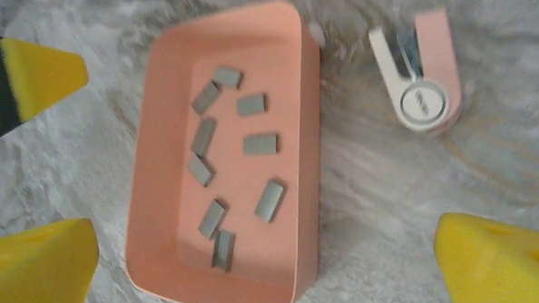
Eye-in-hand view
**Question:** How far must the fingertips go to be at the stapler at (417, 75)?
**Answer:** About 13.0 centimetres

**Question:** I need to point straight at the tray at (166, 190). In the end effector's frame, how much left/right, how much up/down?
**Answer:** Left 7.5 centimetres, down 10.8 centimetres

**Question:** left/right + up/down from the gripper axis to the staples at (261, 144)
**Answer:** Left 0.1 centimetres, down 6.2 centimetres

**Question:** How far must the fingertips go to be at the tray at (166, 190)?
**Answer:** About 19.8 centimetres

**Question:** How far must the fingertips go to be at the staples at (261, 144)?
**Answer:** About 15.4 centimetres

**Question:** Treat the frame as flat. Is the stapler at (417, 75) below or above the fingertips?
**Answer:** Above

